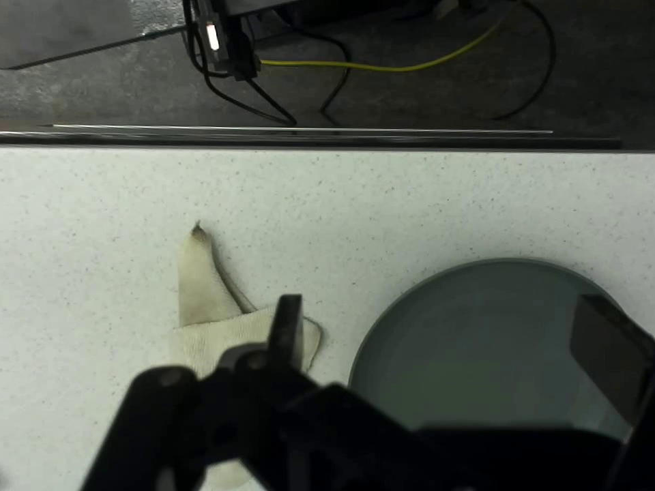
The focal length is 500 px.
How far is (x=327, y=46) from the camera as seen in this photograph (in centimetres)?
124.4

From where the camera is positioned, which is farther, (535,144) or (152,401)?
(535,144)

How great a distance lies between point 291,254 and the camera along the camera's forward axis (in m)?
0.418

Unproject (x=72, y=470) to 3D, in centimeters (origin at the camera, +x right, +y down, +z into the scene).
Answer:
(-24.2, 21.4, 48.2)

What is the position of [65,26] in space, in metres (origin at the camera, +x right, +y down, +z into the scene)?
(-0.211, -0.177, 0.410)

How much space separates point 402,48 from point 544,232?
3.149ft

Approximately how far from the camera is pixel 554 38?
48.91 inches

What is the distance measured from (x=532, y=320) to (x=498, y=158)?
0.471 ft

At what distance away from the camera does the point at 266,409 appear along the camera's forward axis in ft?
0.335

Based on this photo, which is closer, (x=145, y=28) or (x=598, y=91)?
(x=145, y=28)

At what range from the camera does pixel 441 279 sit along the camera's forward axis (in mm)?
420

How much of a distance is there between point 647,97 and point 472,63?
470 mm

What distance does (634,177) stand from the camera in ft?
1.312

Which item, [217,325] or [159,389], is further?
[217,325]

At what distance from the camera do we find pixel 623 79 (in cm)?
127.2

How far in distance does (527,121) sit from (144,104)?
997 mm

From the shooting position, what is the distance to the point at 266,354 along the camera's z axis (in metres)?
0.119
